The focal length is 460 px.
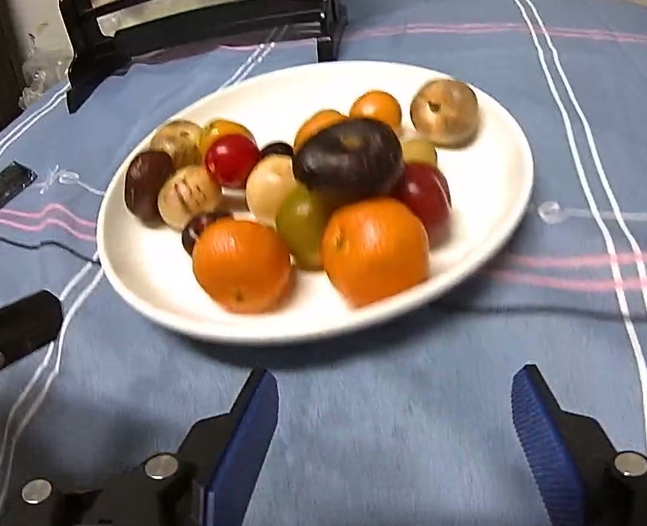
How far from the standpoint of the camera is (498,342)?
0.184 metres

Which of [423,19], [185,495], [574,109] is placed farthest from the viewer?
[423,19]

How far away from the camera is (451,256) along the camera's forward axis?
0.699 ft

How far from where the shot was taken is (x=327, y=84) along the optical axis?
1.110 feet

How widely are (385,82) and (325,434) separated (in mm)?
255

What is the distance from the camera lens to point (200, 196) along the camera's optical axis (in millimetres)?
249

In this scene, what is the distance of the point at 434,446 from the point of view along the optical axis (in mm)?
160

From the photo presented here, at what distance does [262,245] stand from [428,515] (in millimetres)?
126

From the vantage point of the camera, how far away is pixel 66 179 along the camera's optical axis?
34.0 cm

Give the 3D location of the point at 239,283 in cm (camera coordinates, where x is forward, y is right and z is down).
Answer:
(19.6, -3.6, 0.9)

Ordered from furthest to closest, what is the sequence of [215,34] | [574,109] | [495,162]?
[215,34], [574,109], [495,162]

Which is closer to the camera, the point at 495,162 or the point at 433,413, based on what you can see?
the point at 433,413

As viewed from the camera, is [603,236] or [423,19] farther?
[423,19]

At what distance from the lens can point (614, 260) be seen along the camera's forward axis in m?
0.193

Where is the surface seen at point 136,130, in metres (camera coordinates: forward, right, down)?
(0.394, -0.178, -0.121)

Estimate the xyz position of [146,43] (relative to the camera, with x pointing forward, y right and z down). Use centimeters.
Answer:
(51.5, -23.7, -27.5)

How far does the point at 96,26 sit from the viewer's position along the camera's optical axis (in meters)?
0.524

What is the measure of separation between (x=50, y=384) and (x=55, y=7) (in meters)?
1.541

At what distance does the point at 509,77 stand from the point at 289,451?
1.063 feet

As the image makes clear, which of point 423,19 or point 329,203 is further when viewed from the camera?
point 423,19

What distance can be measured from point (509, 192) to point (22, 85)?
168.3cm

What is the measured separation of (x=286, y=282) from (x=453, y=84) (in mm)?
161

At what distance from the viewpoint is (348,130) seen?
186 mm
